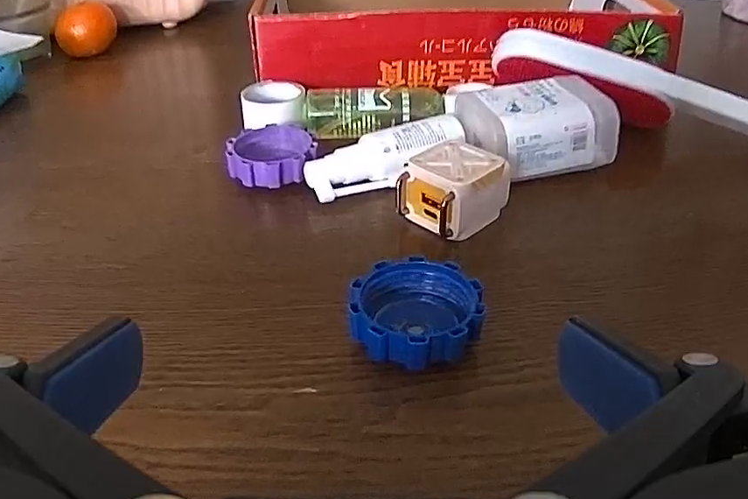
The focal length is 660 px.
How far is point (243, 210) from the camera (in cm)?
35.8
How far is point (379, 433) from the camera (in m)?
0.219
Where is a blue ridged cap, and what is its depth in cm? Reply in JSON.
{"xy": [415, 311], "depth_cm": 26.5}
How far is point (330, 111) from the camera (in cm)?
41.3
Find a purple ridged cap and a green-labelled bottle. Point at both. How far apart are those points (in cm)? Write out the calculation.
Purple ridged cap: at (269, 158), depth ≈ 39.9 cm
Green-labelled bottle: at (374, 108), depth ≈ 41.1 cm
Difference in the image plane ≈ 7.2 cm
Depth difference = 41.1 − 39.9 = 1.2 cm
Distance = √(difference in the image plane² + depth difference²) = √(7.2² + 1.2²) = 7.3 cm
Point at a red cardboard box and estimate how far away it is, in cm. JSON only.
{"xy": [465, 33], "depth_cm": 45.3}
